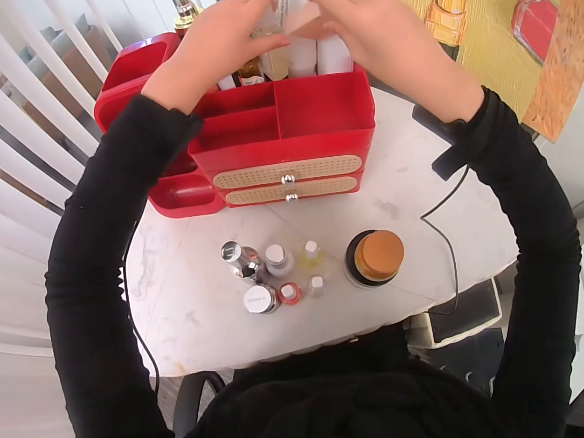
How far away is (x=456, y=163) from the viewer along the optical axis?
0.719ft

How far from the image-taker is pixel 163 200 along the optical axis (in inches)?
18.64

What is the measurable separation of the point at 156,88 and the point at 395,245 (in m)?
0.306

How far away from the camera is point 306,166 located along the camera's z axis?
1.189 feet

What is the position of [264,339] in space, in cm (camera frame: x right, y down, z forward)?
(-4.0, 18.4, 40.8)

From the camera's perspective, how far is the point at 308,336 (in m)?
0.412

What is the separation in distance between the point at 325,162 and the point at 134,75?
27.5cm

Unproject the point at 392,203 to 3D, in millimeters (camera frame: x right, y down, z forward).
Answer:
(169, -26, 463)

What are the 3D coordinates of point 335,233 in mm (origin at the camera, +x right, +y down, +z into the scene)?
(68, 22, 447)

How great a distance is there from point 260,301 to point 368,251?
14.7 centimetres

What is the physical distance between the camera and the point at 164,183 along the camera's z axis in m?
0.471

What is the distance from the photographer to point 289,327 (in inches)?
16.25

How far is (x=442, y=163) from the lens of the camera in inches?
9.07

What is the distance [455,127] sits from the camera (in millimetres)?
196

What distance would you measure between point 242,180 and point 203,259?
0.167 meters

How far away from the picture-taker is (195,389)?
1.544 ft
